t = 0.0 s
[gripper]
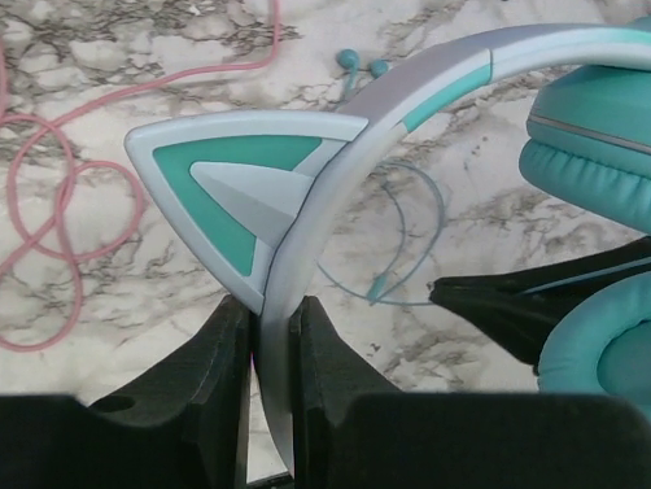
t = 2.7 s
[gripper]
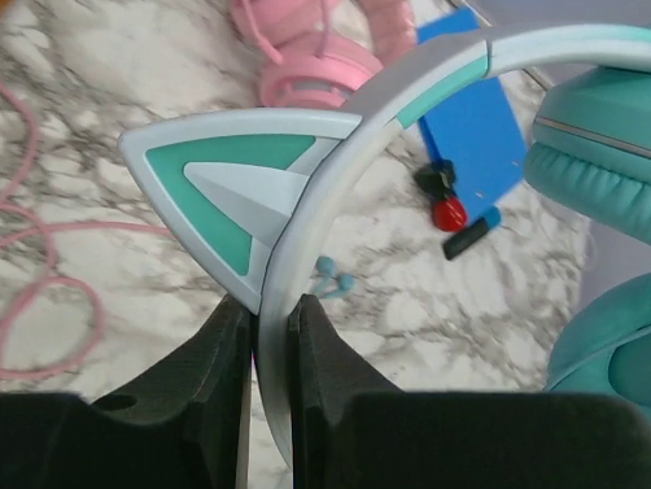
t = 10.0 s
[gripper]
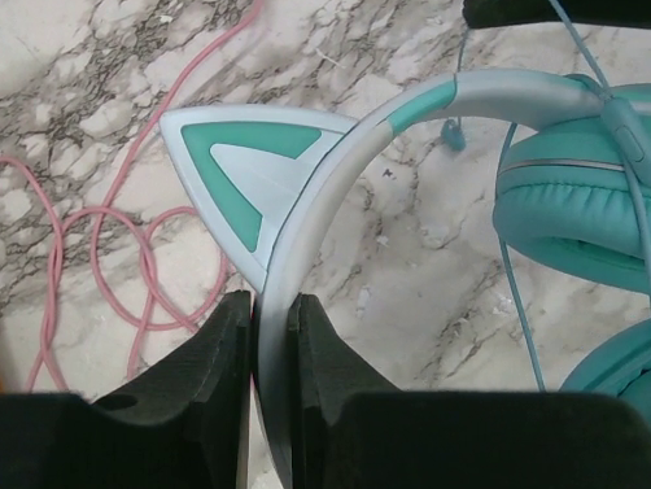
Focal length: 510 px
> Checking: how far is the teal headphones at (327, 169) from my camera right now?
5.3 inches
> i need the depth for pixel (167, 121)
5.1 inches
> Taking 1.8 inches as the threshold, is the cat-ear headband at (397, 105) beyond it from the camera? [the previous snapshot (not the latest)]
Yep
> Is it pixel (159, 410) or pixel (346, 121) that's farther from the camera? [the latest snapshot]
Pixel (346, 121)
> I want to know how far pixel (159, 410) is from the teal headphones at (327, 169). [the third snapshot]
3.3 inches
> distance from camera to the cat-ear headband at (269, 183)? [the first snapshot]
4.5 inches
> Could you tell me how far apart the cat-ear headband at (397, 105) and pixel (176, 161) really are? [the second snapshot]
2.0 inches
